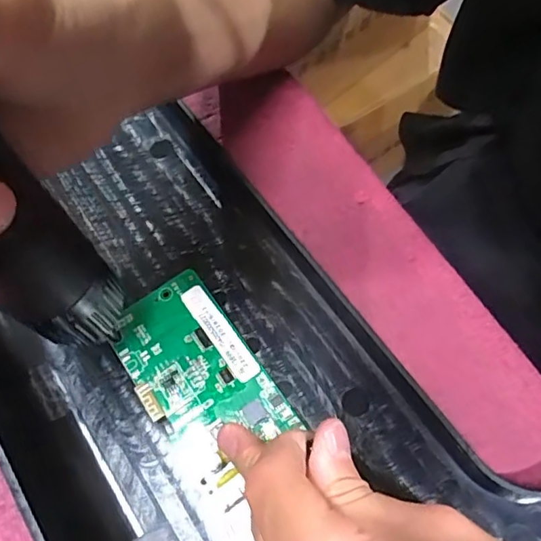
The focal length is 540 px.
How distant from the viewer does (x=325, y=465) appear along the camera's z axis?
0.578 ft

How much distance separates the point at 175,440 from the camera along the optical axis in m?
0.22

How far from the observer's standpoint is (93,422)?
229 mm

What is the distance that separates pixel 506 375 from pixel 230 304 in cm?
12.4

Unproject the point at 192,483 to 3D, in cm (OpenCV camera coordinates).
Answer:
(-3.1, 8.5, 21.5)

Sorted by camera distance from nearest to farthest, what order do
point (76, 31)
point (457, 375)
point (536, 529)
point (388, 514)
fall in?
point (76, 31) → point (388, 514) → point (536, 529) → point (457, 375)

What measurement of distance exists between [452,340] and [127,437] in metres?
0.15

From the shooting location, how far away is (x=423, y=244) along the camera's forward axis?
0.26m

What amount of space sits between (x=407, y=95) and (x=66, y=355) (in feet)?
2.88

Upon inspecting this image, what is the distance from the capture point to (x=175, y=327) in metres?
0.24

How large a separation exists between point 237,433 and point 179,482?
0.120ft

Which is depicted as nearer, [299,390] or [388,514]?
[388,514]

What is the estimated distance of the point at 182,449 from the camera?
0.22 meters

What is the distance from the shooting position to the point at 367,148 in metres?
1.04

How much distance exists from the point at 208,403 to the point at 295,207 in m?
0.10

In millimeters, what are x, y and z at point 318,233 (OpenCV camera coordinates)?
(24, -18, 262)

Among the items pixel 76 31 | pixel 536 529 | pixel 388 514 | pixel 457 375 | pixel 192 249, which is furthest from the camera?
pixel 192 249

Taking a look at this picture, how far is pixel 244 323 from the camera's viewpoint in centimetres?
24.2

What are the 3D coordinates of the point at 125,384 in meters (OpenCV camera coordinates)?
(-0.062, 0.049, 0.232)

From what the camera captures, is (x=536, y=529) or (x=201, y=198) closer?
(x=536, y=529)

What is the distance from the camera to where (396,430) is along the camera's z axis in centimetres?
22.1

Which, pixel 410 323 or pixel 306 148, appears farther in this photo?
pixel 306 148

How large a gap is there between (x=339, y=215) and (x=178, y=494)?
0.476 feet
